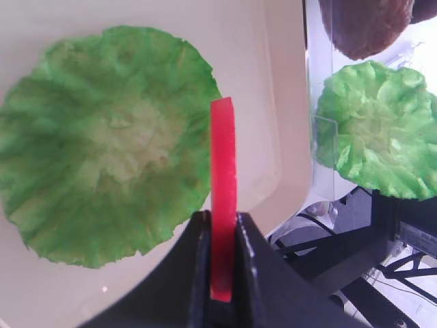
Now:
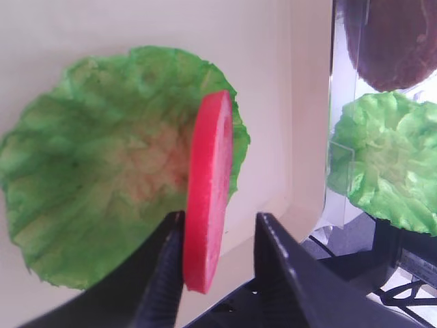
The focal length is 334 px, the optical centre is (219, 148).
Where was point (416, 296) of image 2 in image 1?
[418, 268]
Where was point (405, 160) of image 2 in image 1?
[387, 128]
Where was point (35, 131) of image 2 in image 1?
[20, 113]
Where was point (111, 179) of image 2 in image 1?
[98, 157]
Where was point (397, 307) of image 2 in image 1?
[396, 280]
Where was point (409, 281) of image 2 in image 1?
[410, 253]
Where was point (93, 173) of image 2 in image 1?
[80, 152]
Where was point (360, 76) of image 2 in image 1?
[335, 48]
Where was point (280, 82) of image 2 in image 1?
[259, 59]
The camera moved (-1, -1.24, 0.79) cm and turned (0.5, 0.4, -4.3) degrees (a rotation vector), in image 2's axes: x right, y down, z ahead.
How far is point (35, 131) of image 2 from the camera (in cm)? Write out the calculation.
Same point in image 1: (20, 113)
Lens distortion: small
Corrected for the turn = (20, 113) rotated by (-0.5, -0.4, 4.3) degrees = (20, 101)
Parallax in y = 101 - 131 = -30 px
Pixels from centre = 101 - 148 = -47 px
Depth = (focal length * move down - pixels from centre * move ahead) / parallax = (334 * (-1.24) - (-47) * 0.79) / (-30) = (-414.16 - (-37.13)) / (-30) = -377.03 / (-30) = 12.6 cm
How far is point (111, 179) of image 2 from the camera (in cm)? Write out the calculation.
Same point in image 1: (98, 157)
Lens distortion: small
Corrected for the turn = (98, 157) rotated by (-0.5, -0.4, 4.3) degrees = (95, 151)
Parallax in y = 151 - 179 = -28 px
Pixels from centre = 151 - 148 = 3 px
Depth = (focal length * move down - pixels from centre * move ahead) / parallax = (334 * (-1.24) - 3 * 0.79) / (-28) = (-414.16 - 2.37) / (-28) = -416.53 / (-28) = 14.9 cm
